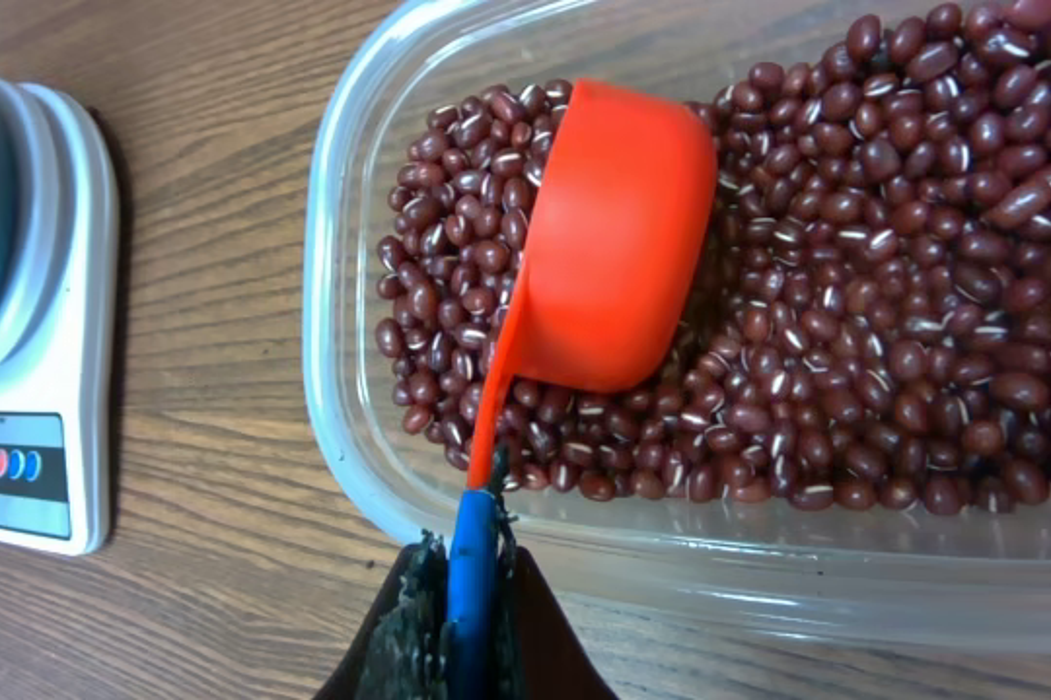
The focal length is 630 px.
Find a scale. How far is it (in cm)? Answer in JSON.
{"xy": [8, 405], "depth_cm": 28.8}
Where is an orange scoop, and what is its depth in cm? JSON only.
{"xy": [621, 207], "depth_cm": 10.5}
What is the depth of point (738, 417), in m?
0.13
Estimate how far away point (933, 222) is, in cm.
11.8
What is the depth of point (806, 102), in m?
0.13
